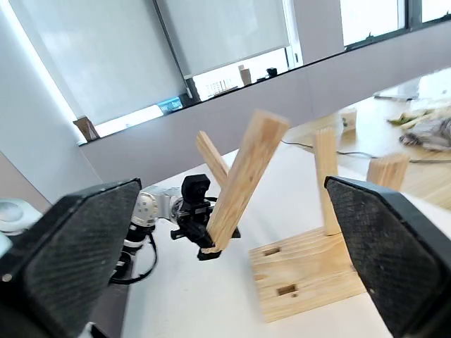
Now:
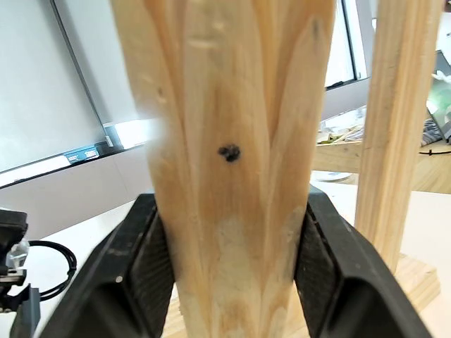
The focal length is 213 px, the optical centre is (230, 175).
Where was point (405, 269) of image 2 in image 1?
hidden
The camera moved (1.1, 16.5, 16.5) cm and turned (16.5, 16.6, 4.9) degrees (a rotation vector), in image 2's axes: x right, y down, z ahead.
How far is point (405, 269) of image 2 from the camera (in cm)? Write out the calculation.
Match in image 1: hidden, so can't triangulate
Estimated depth ≈ 22.2 cm
